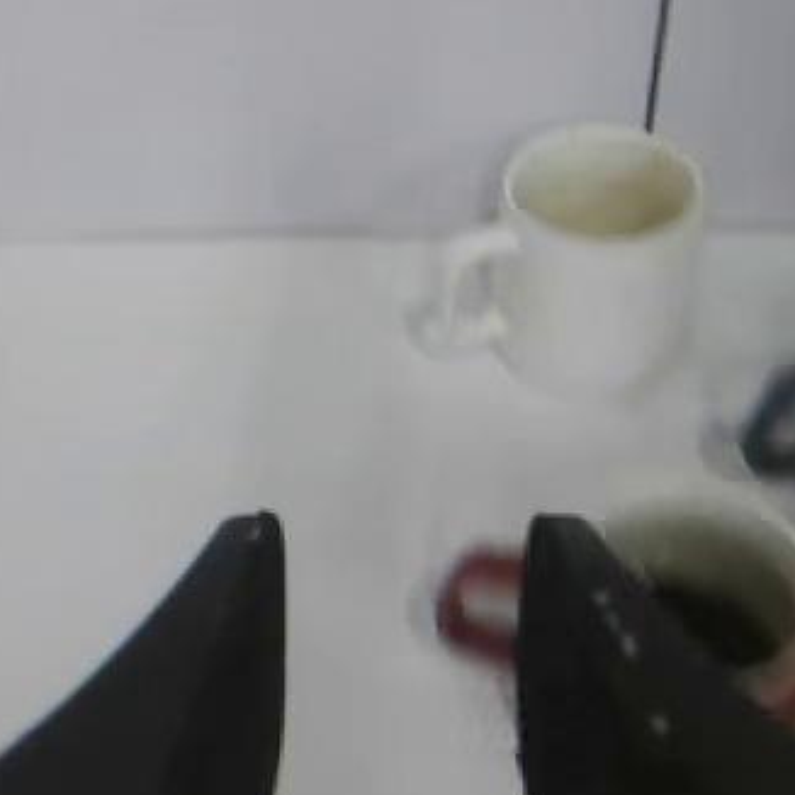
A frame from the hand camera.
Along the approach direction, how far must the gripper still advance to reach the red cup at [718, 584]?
Roughly 23.1 cm
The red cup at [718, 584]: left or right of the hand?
Right
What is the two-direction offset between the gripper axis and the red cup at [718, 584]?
Right: 10.8 cm / down: 15.5 cm
